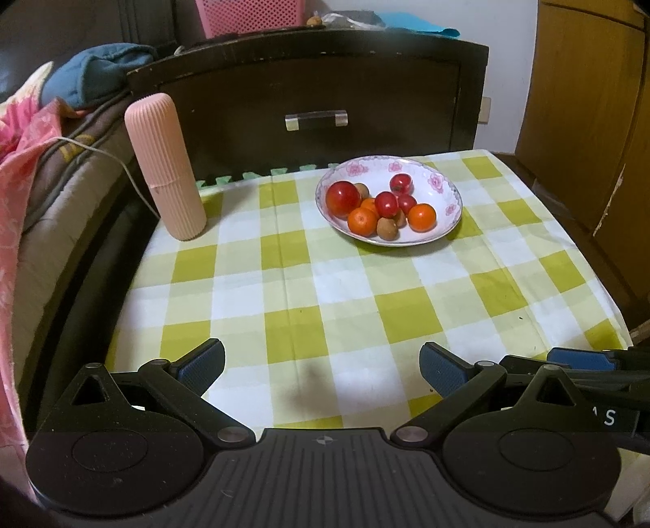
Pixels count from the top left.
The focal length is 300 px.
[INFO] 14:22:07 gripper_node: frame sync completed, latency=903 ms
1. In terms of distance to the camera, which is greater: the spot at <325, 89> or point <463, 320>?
The spot at <325, 89> is deeper.
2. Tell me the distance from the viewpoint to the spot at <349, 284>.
I'd say 30.7 centimeters.
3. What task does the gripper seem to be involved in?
It seems to be getting ready to handle the fruit or the other items on the table.
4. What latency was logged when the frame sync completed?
The logged latency was 903 ms.
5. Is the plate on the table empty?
No, it holds fruit.
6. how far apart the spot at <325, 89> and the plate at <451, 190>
Just about 22.0 centimeters.
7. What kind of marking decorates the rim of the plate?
The rim has pink floral decorations.
